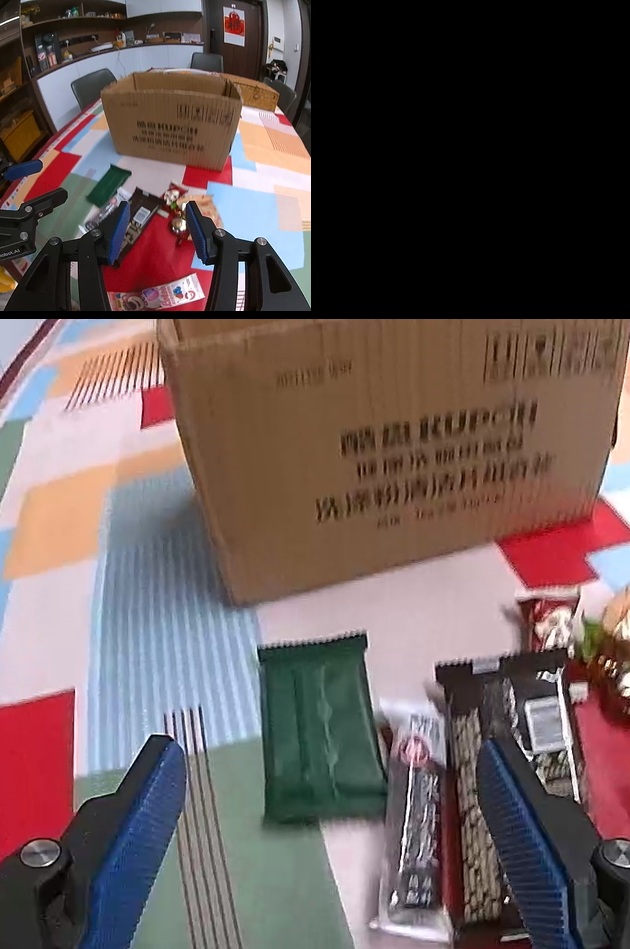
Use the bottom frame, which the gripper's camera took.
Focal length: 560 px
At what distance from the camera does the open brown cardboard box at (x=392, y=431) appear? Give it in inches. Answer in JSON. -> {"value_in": 9.7}
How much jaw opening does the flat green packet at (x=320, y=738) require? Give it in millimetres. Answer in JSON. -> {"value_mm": 50}
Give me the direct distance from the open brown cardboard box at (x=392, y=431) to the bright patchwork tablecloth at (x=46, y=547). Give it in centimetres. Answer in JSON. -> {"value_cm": 26.9}
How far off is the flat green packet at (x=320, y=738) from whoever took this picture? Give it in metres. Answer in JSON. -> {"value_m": 0.235}
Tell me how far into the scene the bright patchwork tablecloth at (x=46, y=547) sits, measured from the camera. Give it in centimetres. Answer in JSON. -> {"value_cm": 37.0}
